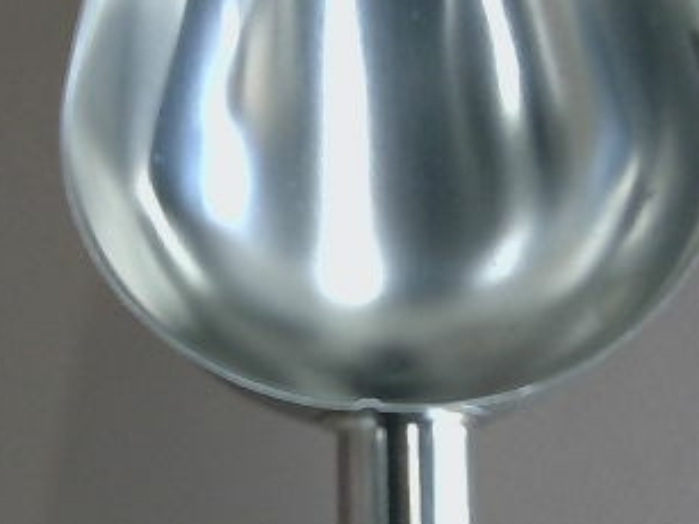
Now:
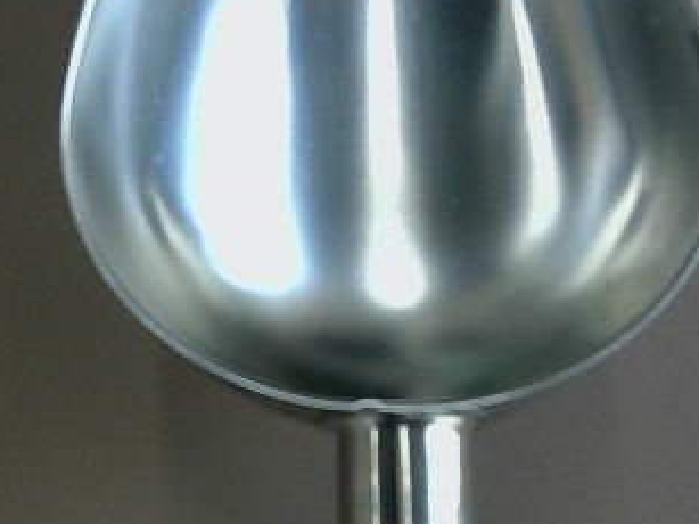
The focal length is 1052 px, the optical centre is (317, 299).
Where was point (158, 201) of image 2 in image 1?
moved
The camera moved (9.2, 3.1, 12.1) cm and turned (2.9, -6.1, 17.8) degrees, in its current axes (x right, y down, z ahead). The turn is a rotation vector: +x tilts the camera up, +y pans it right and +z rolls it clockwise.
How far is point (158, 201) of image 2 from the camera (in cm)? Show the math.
In image 1: it moved, so can't triangulate
Depth ≈ 13.9 cm
